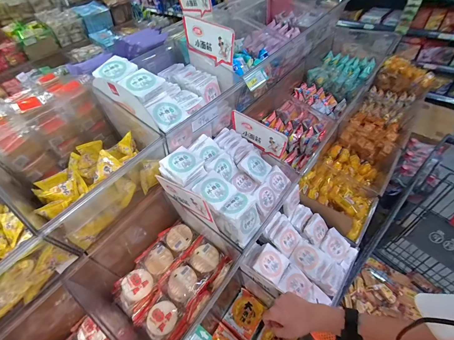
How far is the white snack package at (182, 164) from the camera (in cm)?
59.2
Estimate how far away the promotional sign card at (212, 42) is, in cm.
67.1
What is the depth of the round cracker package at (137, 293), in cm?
62.2
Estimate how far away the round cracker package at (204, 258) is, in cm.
65.1
